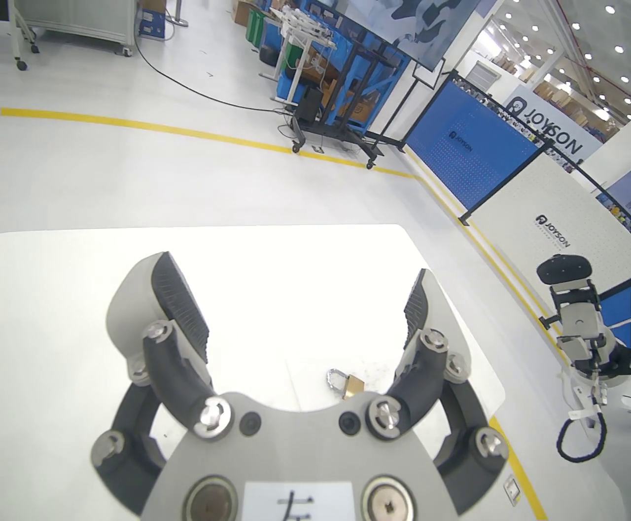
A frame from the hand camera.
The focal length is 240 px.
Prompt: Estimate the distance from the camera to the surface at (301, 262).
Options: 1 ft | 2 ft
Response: 2 ft

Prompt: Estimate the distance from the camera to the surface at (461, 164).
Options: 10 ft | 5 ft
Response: 10 ft

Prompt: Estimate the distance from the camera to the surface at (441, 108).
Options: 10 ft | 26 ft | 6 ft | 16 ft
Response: 10 ft

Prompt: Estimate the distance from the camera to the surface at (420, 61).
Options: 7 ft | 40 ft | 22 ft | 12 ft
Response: 7 ft

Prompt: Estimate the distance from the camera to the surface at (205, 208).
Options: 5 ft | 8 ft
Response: 5 ft

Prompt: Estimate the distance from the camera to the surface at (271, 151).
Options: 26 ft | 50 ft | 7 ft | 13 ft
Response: 7 ft

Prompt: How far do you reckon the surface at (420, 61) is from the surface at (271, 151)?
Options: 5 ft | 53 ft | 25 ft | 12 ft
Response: 5 ft

